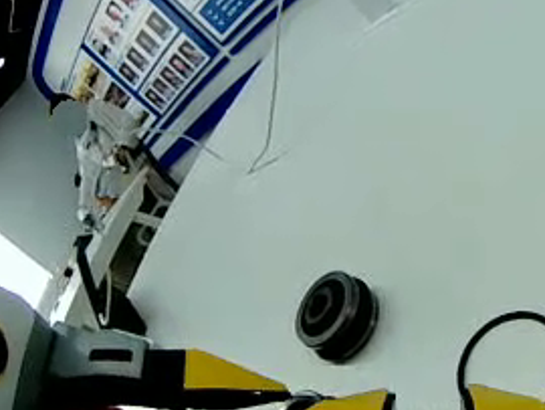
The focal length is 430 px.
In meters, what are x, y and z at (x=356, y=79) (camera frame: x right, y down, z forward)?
(0.084, -0.132, 0.434)

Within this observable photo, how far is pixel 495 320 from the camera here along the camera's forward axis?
5.54 inches

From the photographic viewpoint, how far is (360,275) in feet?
0.751

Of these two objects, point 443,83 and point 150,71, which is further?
point 150,71

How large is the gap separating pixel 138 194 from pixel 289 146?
5.806ft

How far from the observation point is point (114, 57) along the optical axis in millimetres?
3301

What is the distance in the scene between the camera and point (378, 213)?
0.821ft

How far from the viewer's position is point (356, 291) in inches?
7.72

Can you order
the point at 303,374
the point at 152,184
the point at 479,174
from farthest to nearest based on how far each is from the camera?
1. the point at 152,184
2. the point at 303,374
3. the point at 479,174

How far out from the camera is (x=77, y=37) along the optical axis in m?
3.249

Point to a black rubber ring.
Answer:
[515,354]

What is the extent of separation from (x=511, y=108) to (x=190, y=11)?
289.3 centimetres

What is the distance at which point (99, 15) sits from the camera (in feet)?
9.800

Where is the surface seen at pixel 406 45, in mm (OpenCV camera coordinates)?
(125, -158, 385)

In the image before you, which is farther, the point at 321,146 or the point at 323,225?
the point at 321,146

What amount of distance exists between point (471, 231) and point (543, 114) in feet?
0.244

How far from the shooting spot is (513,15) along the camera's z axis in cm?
26.2

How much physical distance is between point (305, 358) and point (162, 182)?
2226mm
